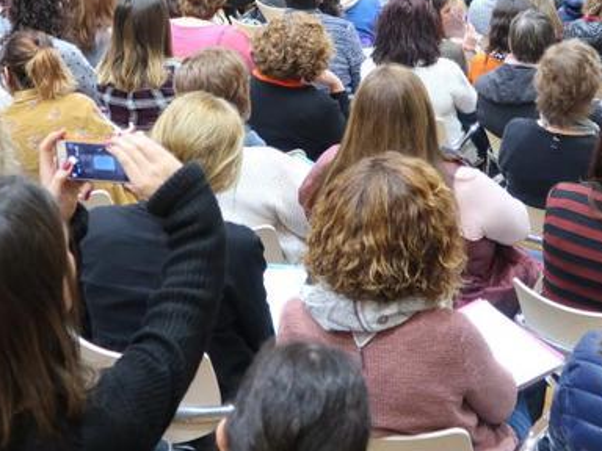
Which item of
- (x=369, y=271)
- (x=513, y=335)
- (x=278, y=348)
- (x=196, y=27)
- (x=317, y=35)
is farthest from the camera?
(x=196, y=27)

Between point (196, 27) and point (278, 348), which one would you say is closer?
point (278, 348)

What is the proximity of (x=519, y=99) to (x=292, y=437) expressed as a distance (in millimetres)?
3781

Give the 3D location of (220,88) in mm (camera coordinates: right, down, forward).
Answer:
(-288, -490, 4249)

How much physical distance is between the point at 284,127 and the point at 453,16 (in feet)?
6.88

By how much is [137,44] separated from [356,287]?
104 inches

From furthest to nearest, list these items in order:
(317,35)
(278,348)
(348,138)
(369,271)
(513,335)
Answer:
(317,35) > (348,138) > (513,335) > (369,271) > (278,348)

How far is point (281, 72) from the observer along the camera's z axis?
473 cm

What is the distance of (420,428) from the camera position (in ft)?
8.48

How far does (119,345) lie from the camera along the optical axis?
3.01 meters

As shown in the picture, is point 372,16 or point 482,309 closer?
point 482,309

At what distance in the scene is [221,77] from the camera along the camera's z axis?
4.24 metres

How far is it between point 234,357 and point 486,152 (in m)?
3.04

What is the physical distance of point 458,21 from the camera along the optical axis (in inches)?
258

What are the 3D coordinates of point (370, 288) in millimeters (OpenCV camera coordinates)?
(148, 134, 2530)

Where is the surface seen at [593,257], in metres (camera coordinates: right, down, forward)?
(0.83, 0.09, 3.36)

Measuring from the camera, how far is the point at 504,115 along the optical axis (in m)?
5.16

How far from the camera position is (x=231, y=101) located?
14.0 feet

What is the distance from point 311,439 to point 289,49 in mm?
3279

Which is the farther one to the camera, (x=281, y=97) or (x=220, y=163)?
(x=281, y=97)

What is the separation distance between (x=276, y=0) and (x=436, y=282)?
5702 millimetres

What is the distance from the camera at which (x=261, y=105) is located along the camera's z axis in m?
4.80

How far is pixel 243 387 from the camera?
1621 mm
